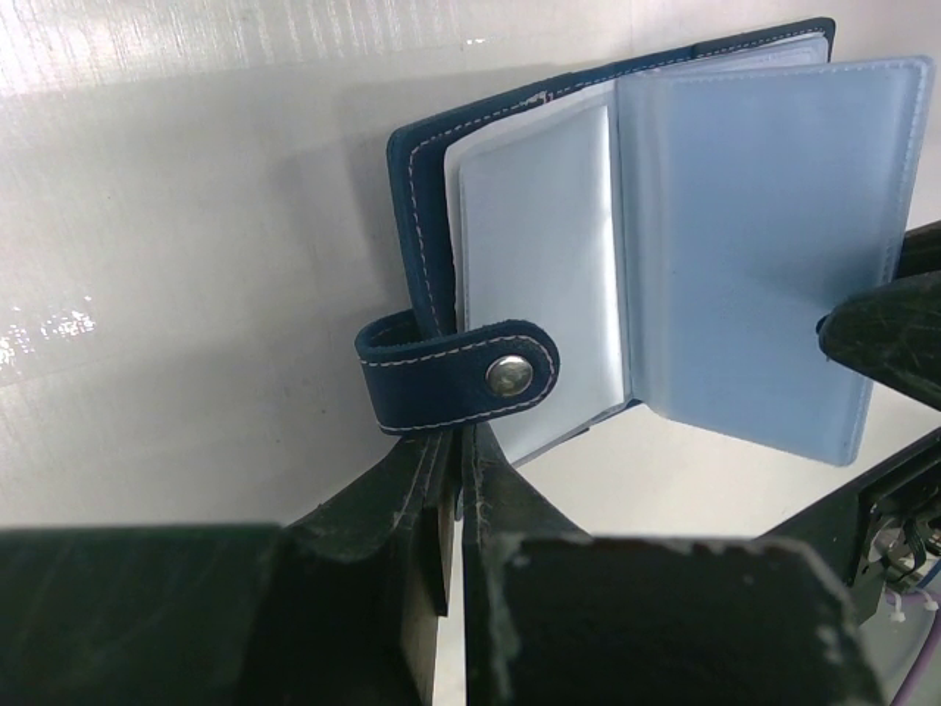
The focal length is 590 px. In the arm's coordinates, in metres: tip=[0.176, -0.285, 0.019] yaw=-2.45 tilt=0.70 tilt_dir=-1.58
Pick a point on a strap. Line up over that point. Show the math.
Strap: at (456, 380)
Where the gripper would land: (431, 395)
Error right in the image: about -0.009 m (measured in the arm's xy plane; from this camera angle, the point appears right of the landing spot)
Error up in the image: about 0.020 m
Image right, in the arm's axes = (cos(yaw), sin(yaw)) = (cos(-2.45), sin(-2.45)) = (-0.770, -0.638)
Image up, in the arm's axes = (-sin(yaw), cos(yaw)) = (0.638, -0.770)
Move = error right * image right + error up * image up = -0.009 * (-0.770, -0.638) + 0.020 * (0.638, -0.770) = (0.020, -0.010) m
Target = tip + move = (0.176, -0.285) + (0.020, -0.010) = (0.196, -0.295) m
Distance to move = sqrt(0.020^2 + (-0.010)^2) = 0.022 m
Lined up before moving (within 0.02 m)? 0.022 >= 0.02, so no
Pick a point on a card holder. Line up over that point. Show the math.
Card holder: at (419, 191)
Where the gripper would land: (431, 395)
Error right in the image: about -0.008 m
Error up in the image: about 0.056 m
Image right, in the arm's axes = (cos(yaw), sin(yaw)) = (cos(-2.45), sin(-2.45)) = (-0.770, -0.638)
Image up, in the arm's axes = (-sin(yaw), cos(yaw)) = (0.638, -0.770)
Move = error right * image right + error up * image up = -0.008 * (-0.770, -0.638) + 0.056 * (0.638, -0.770) = (0.042, -0.038) m
Target = tip + move = (0.176, -0.285) + (0.042, -0.038) = (0.218, -0.323) m
Distance to move = sqrt(0.042^2 + (-0.038)^2) = 0.057 m
Lined up before moving (within 0.02 m)? 0.057 >= 0.02, so no
